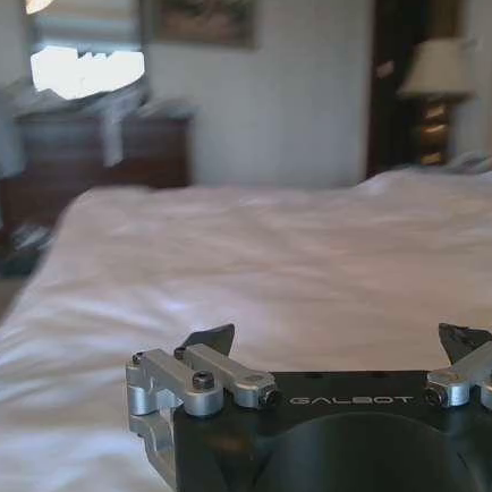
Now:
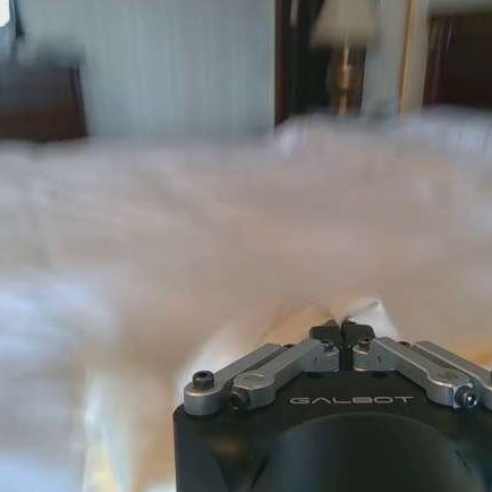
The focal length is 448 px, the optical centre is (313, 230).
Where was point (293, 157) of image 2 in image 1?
[381, 204]
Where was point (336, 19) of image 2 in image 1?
[424, 80]
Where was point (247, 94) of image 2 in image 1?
[338, 149]
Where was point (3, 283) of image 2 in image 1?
[119, 292]
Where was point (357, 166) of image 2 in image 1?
[446, 214]
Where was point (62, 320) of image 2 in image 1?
[165, 327]
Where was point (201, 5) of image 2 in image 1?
[300, 68]
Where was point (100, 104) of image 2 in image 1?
[204, 156]
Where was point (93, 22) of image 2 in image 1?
[206, 84]
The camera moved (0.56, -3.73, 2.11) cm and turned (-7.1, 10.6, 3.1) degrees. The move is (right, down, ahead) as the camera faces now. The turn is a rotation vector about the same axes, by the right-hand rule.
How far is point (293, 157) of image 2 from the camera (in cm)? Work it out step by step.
Same point in image 1: (381, 204)
Lens distortion: small
With the camera's turn undone = (381, 204) rotated by (7.1, -10.6, -3.1) degrees = (295, 147)
Disparity in y = 147 − 157 = -10 px
Pixels from centre = 147 − 230 = -83 px
Depth = (focal length × move down − pixels from centre × move ahead) / disparity = (448 × (-3.73) − (-83) × 2.11) / (-10) = (-1671.04 − (-175.13)) / (-10) = -1495.91 / (-10) = 149.6 cm
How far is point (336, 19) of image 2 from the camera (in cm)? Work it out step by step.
Same point in image 1: (424, 80)
Lens distortion: small
With the camera's turn undone = (424, 80) rotated by (7.1, -10.6, -3.1) degrees = (332, 16)
Disparity in x = 332 − 336 = -4 px, too small to triangulate
Depth by eye ≈ 249.3 cm
